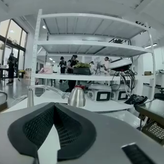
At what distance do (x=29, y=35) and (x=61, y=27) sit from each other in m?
5.541

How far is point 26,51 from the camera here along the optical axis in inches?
164.47

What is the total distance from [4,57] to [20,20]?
2.930 meters

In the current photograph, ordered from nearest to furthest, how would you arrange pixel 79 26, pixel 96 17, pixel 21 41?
pixel 96 17
pixel 79 26
pixel 21 41

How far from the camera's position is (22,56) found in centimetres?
414.1

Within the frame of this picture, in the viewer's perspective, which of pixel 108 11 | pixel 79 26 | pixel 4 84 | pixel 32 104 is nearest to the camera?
pixel 32 104

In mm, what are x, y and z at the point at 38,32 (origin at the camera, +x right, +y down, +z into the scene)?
(-505, -605, 655)

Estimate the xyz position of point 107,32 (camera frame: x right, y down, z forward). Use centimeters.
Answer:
(55.1, -91.3, 128.1)

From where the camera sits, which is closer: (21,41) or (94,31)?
(94,31)

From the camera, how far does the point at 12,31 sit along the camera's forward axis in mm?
2528

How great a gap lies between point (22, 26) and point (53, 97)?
595.5 cm

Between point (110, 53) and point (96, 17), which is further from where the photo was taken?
point (110, 53)

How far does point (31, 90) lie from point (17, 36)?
5998 millimetres

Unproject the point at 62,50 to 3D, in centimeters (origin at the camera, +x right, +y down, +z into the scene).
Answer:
(-30.3, -52.4, 112.8)

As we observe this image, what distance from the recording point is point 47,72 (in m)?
0.892

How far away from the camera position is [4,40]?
213.8cm

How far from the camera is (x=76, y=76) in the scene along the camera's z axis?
33.02 inches

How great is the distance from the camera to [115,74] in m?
0.934

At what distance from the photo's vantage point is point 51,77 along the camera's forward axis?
30.67 inches

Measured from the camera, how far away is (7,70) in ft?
7.568

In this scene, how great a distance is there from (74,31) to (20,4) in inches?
68.99

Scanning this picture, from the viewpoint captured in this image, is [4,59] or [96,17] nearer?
[96,17]

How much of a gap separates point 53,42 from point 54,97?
30.38 inches
